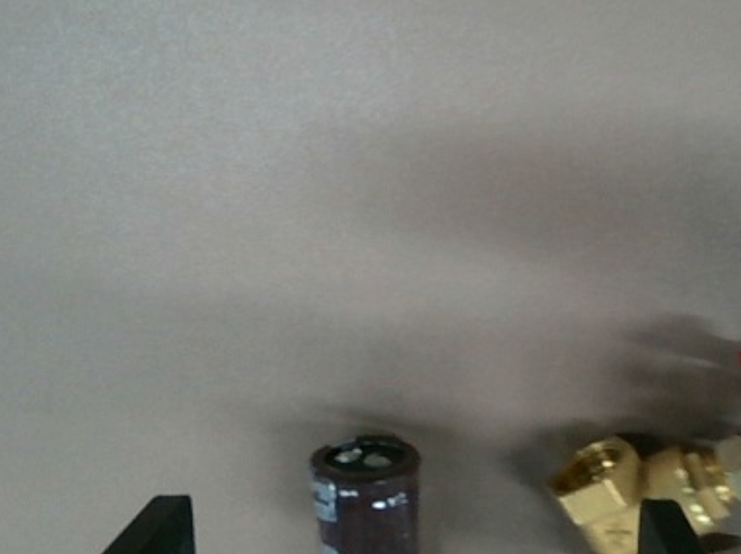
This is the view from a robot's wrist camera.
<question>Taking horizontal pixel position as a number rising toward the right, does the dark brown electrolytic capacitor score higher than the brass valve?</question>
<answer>no</answer>
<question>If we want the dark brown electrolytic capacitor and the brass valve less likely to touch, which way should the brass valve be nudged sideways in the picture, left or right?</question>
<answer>right</answer>
